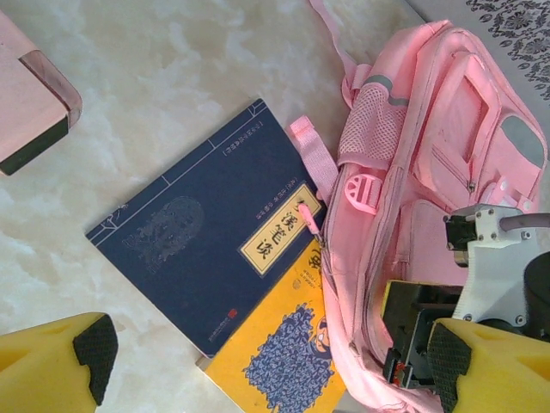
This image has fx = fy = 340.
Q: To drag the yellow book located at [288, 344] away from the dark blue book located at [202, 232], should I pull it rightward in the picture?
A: yes
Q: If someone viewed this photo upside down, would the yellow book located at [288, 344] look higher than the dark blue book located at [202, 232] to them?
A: yes
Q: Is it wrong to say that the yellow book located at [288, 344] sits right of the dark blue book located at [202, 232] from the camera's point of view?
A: no
